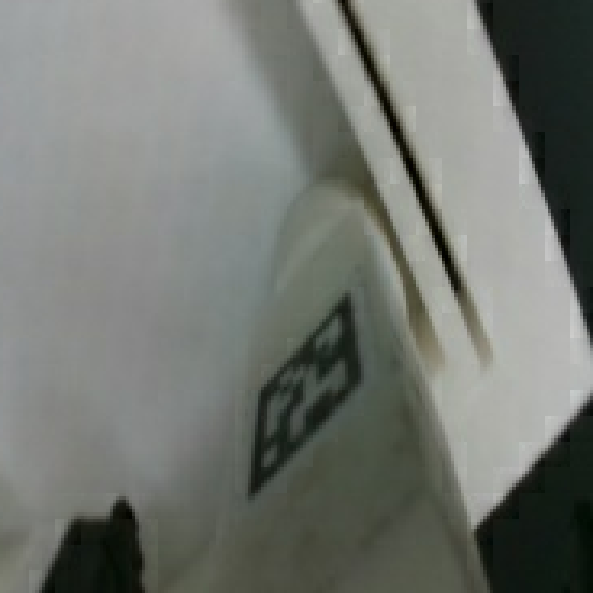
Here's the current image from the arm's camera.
- What distance separates the spot at (394, 543) from the camera? [cm]
- 5.1 cm
- What distance separates the spot at (436, 262) from the camera? [cm]
- 11.9 cm
- What distance separates the spot at (343, 398) from the camera? [cm]
- 7.2 cm
- What distance separates the spot at (227, 104) from the camera? [cm]
- 13.9 cm
- What distance separates the spot at (336, 330) from the camera? [cm]
- 8.5 cm
- What distance separates the spot at (291, 75) from the camera? [cm]
- 13.7 cm
- How far apart, point to point, are the spot at (227, 104) and the spot at (291, 75)? [cm]
- 1.8 cm
- Distance of the spot at (536, 298) from the lens? [cm]
- 12.1 cm
